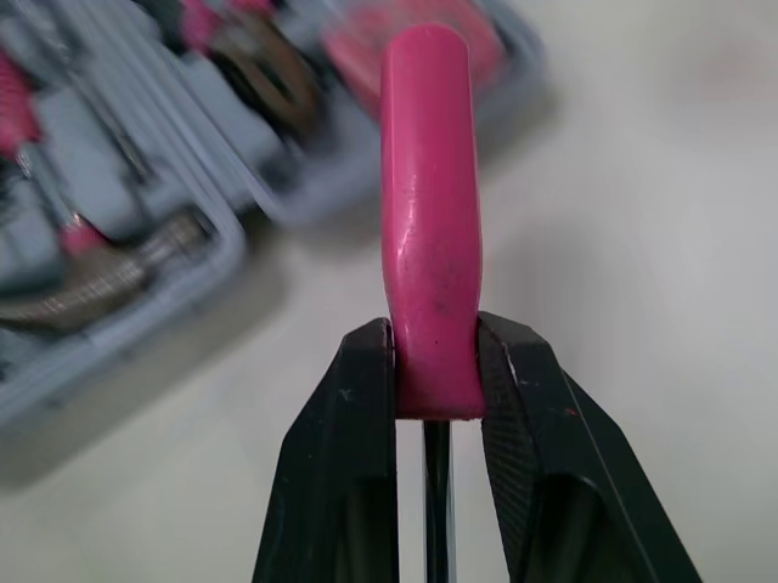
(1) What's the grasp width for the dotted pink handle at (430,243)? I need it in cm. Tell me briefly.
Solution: Close to 2.0 centimeters.
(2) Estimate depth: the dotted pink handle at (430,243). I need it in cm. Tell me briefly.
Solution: About 9.3 centimeters.
